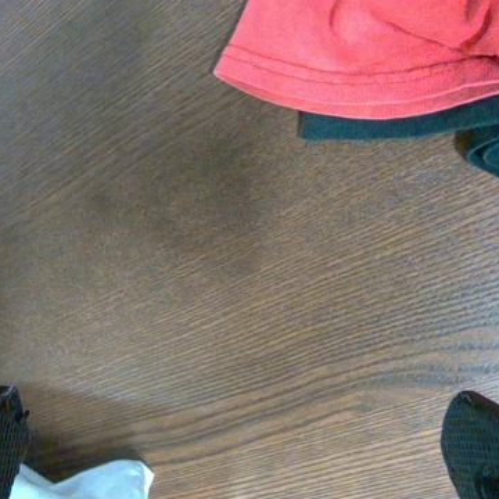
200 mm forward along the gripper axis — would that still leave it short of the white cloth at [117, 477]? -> No
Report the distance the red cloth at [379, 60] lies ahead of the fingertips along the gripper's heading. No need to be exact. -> The red cloth at [379, 60]: 15 cm.
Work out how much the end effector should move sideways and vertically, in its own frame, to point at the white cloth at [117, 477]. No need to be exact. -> It's 7 cm to the left and 17 cm down in the gripper's frame.
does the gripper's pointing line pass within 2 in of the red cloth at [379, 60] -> No
